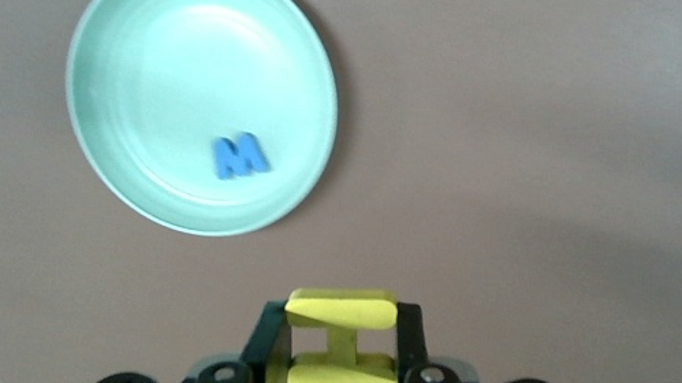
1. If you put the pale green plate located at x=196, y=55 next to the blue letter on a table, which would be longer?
the pale green plate
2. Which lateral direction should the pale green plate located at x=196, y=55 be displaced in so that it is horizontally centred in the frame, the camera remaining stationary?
right
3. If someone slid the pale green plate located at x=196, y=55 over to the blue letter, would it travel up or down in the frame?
down
